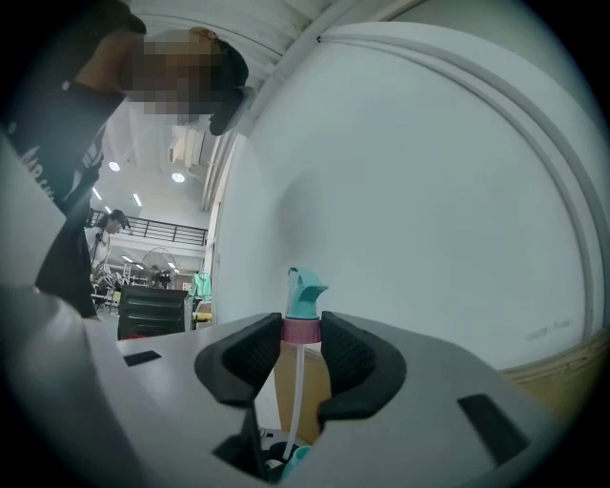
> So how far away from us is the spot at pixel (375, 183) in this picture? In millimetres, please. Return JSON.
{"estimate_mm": 210}
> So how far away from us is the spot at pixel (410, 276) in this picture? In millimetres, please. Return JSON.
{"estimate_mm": 154}
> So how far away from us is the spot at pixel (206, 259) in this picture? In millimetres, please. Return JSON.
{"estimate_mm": 4846}
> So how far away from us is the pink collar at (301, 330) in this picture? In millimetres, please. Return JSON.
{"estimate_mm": 95}
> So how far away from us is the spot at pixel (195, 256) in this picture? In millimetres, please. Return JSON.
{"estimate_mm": 5618}
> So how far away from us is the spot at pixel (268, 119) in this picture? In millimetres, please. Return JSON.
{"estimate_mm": 860}
